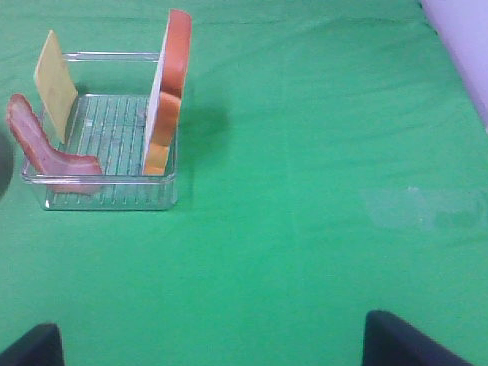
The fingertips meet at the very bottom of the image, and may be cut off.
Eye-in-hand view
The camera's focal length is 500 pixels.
(1) Is the bacon strip at (47, 159) less than 19 centimetres away from the gripper tips or not? Return JSON.
Solution: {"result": false}
